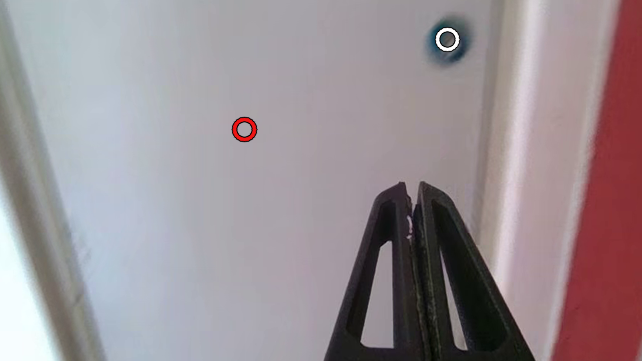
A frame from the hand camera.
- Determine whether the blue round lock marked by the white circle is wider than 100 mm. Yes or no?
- No.
